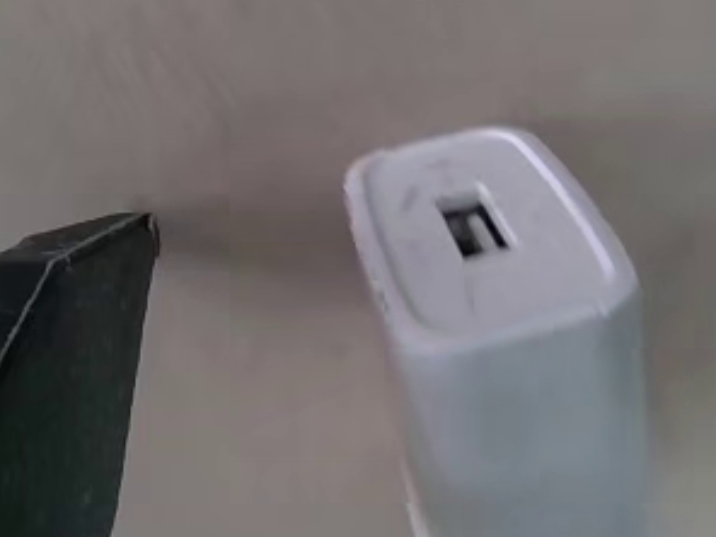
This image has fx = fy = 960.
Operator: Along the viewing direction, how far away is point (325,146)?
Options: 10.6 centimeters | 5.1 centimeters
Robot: 10.6 centimeters
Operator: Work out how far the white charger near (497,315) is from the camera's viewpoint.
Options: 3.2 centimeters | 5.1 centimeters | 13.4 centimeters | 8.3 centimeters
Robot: 8.3 centimeters
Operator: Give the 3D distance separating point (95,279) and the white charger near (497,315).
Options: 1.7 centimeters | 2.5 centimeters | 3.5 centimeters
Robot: 3.5 centimeters
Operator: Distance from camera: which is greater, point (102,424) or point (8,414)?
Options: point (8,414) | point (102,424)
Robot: point (102,424)
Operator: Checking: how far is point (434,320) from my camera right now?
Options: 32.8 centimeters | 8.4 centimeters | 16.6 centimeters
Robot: 8.4 centimeters
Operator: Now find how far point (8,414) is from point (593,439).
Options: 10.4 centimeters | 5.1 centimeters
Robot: 5.1 centimeters
